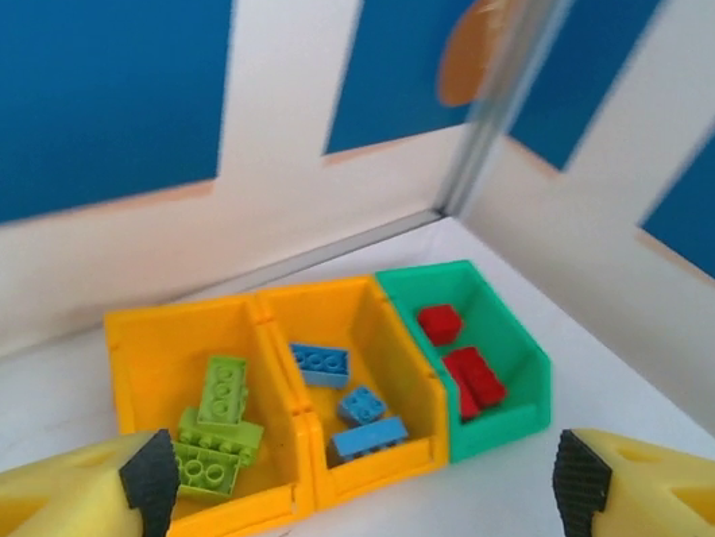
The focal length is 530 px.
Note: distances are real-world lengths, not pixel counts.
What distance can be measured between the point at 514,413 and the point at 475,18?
42.0cm

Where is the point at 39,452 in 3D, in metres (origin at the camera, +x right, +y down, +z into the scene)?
(-0.239, 0.139, 0.396)

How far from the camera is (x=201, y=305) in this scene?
1.431 feet

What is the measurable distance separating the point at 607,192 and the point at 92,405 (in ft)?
1.954

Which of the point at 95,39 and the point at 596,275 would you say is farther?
the point at 596,275

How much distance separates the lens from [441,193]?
2.596 ft

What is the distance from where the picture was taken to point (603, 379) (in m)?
0.606

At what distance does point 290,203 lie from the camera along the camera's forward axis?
0.580 meters

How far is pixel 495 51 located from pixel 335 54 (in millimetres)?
265

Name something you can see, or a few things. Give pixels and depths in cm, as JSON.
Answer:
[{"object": "containers", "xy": [381, 460], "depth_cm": 41.4}]

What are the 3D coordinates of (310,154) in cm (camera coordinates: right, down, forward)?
(-4.8, -11.9, 55.0)

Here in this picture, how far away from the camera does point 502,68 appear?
666 millimetres

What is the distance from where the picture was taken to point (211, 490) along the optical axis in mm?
391

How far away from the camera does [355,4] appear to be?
45.8cm

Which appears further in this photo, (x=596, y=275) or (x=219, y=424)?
(x=596, y=275)

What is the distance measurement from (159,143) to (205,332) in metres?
0.161

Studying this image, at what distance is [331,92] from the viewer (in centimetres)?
51.0

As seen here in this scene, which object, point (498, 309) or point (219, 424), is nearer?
point (219, 424)
